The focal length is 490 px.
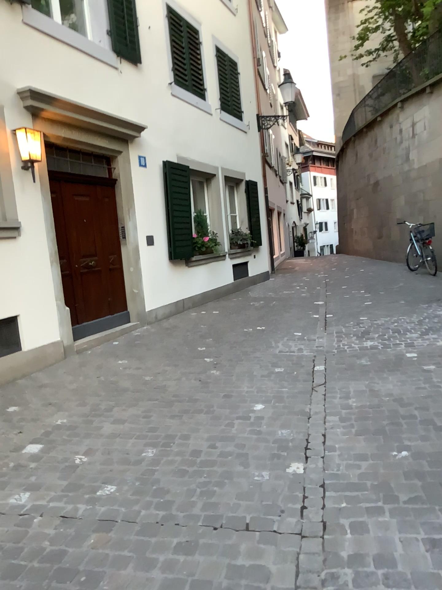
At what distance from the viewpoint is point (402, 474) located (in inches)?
97.8

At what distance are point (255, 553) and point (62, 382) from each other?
285cm

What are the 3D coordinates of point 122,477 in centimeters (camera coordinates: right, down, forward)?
(-54, 104, 269)

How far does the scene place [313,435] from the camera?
3.07m

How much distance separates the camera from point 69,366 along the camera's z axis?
491 centimetres

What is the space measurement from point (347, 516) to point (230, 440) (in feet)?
3.35

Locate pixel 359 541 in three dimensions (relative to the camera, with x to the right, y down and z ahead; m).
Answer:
(0.58, 1.05, 2.02)

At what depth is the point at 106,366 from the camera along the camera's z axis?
190 inches

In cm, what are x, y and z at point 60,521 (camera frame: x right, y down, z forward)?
(-76, 110, 231)

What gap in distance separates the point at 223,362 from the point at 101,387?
4.02 ft

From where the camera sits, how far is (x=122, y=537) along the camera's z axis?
85.1 inches

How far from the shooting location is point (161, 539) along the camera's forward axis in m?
2.13

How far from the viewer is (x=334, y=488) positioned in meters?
2.44

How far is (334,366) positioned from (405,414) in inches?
48.8

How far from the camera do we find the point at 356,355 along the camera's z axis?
4664 mm

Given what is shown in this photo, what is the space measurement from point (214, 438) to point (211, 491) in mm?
640

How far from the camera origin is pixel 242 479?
2598 mm
